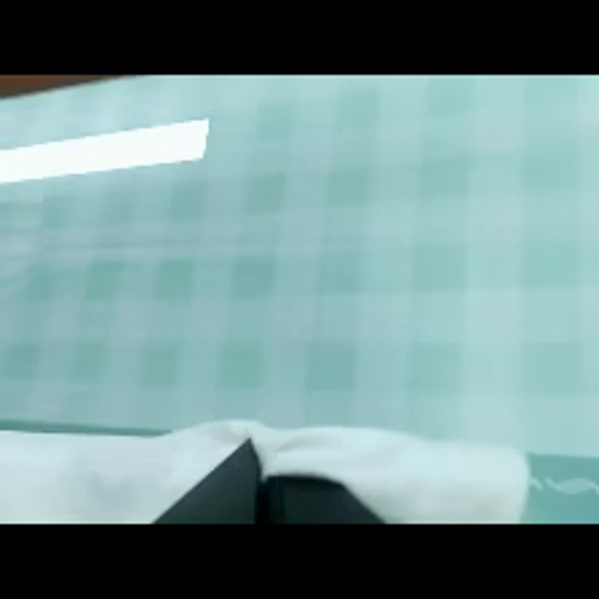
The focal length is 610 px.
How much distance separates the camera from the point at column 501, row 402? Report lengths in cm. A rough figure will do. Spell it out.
Forty-three centimetres.
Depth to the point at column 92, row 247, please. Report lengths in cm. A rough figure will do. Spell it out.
Sixty centimetres.
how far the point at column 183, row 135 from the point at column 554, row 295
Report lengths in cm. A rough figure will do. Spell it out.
Thirty-seven centimetres.
